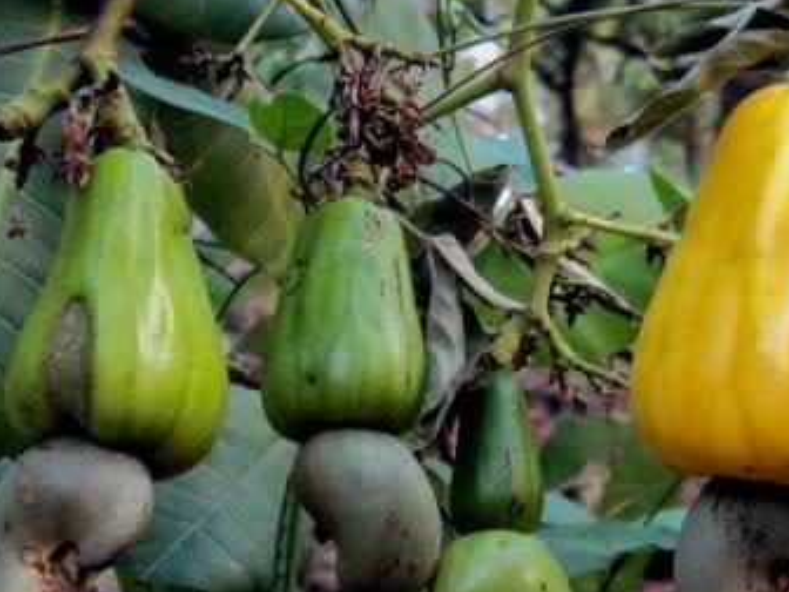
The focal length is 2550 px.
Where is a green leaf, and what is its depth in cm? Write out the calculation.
Position in the image: (219, 510)
Edge pixels: (181, 586), (266, 419)
Apparent size = sqrt((266 - 181)**2 + (586 - 419)**2) = 187 px
Actual size ~ 4.0 cm
Distance = focal length * actual size / apparent size = 2550 * 4.0 / 187 = 54.5 cm
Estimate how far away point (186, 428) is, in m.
0.39
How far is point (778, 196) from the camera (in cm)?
41.2
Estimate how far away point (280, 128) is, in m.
0.55
